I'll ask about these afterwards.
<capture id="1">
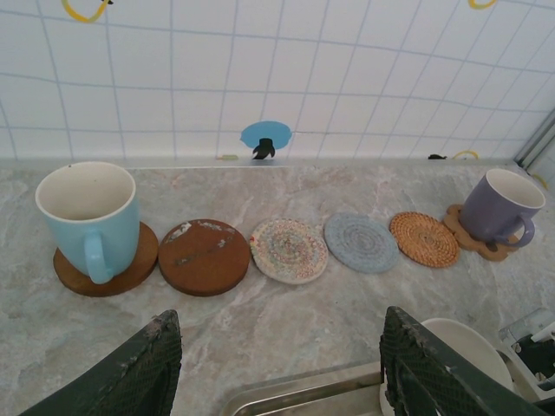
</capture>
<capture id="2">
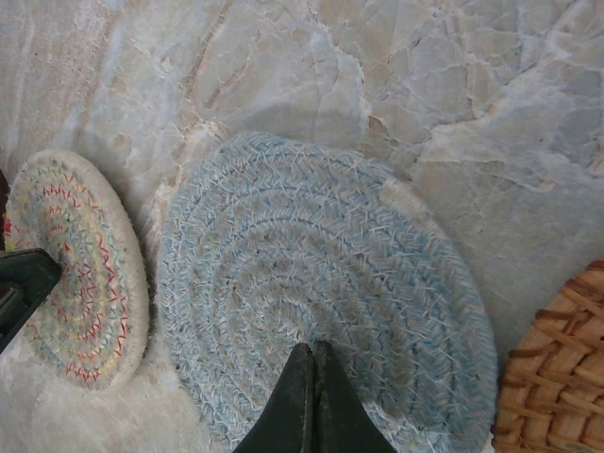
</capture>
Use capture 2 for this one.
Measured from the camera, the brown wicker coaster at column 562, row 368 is 7.0 cm away.
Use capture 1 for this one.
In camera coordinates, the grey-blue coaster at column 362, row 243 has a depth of 47.7 cm.
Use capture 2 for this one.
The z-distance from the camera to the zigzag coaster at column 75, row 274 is 15.5 cm.
